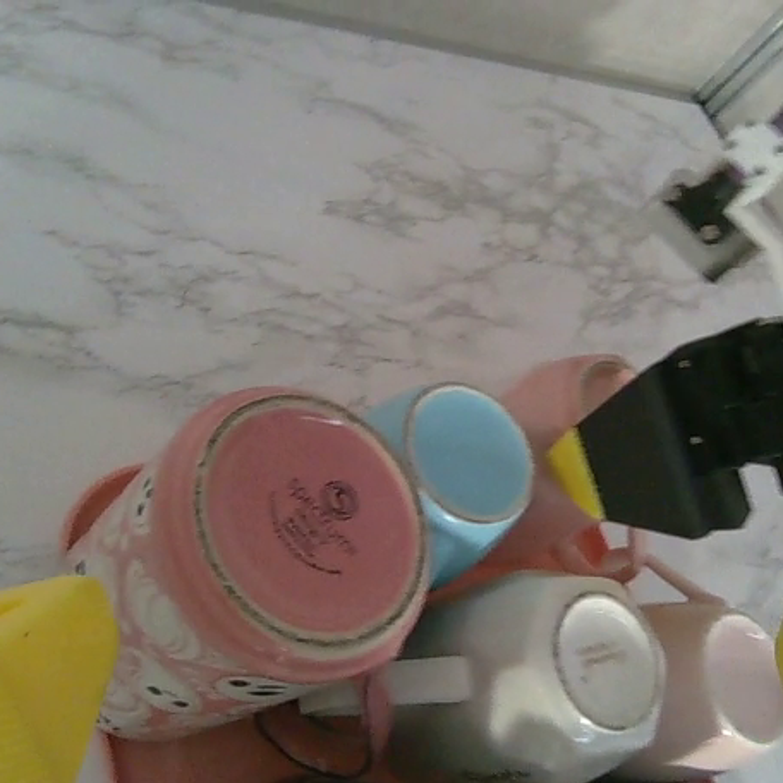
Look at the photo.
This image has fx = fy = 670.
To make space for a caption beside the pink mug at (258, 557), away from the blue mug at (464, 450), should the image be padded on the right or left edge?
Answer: left
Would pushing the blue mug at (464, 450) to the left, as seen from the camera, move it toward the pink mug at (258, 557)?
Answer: yes
